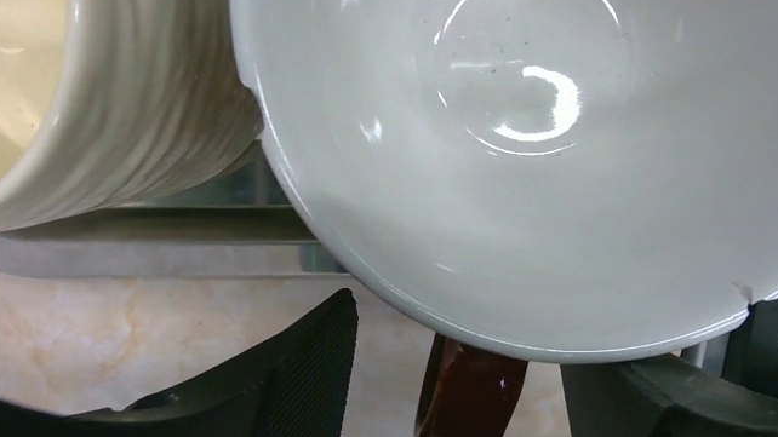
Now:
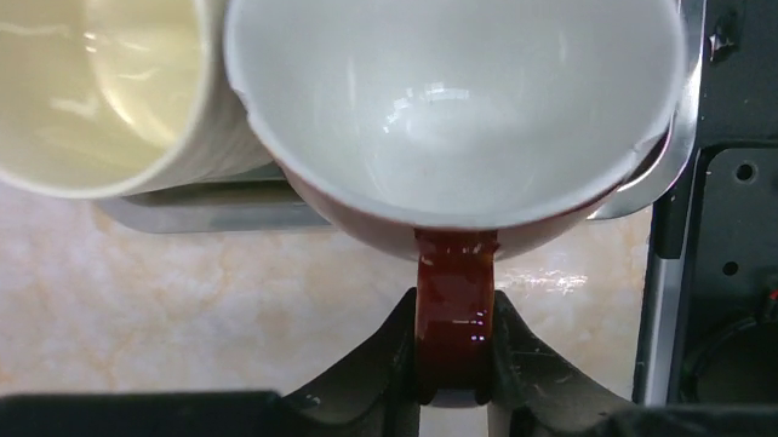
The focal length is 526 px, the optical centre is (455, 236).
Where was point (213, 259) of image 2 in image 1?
[118, 310]
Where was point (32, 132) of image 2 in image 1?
out of view
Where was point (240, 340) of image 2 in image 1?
hidden
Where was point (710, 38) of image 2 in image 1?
out of view
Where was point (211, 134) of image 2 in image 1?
[90, 145]
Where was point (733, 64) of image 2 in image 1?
out of view
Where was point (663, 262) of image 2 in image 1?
hidden
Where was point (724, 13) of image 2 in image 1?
out of view
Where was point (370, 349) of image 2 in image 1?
on the gripper
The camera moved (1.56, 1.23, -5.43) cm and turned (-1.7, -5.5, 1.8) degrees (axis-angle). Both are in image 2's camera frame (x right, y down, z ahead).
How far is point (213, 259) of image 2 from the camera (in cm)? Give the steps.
Same point in image 1: (118, 310)
Lens distortion: small
Without the rotation = (118, 310) rotated by (1.7, 5.5, -1.8) degrees = (188, 300)
Shift in y = 300 - 259 = 41 px
Pixels from centre = 300 - 236 = 64 px
Depth = (focal length · move down - pixels from centre · move ahead) / shift = (526 · 1.23 - 64 · (-5.43)) / 41 = (646.98 - (-347.52)) / 41 = 994.5 / 41 = 24.3 cm
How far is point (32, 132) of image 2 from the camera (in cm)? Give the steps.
Same point in image 1: out of view, so can't triangulate
Depth by eye ≈ 16.0 cm
